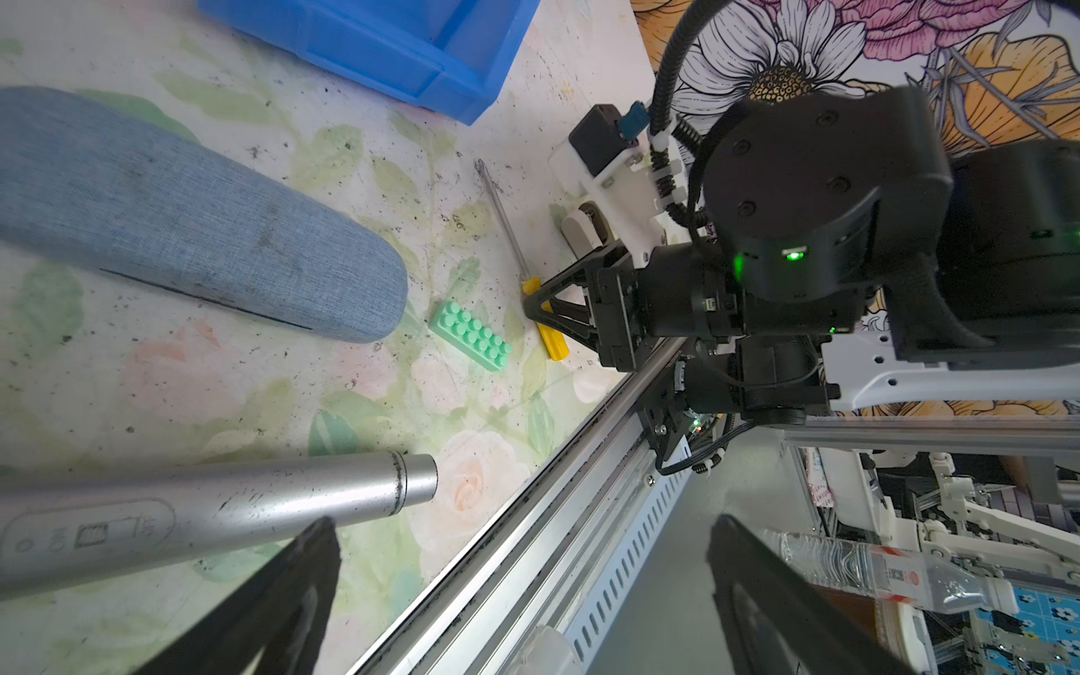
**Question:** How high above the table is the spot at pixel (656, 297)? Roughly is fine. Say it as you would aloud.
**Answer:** eleven centimetres

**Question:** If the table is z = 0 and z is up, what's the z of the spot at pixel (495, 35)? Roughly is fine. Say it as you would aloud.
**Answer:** seven centimetres

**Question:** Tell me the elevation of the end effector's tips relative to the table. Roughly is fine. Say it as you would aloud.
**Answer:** fifteen centimetres

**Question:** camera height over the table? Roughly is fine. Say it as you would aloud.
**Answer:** twenty-three centimetres

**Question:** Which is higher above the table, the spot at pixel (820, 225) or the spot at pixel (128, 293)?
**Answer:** the spot at pixel (820, 225)

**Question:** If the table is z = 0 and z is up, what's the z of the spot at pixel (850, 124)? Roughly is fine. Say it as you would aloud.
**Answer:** twenty-two centimetres

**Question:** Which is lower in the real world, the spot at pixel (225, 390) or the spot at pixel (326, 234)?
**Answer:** the spot at pixel (225, 390)

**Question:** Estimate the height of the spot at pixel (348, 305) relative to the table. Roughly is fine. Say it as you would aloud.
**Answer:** three centimetres

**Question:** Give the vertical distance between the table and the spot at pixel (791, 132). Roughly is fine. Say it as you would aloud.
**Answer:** twenty centimetres

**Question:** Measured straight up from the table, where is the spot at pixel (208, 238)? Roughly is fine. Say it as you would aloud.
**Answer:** three centimetres

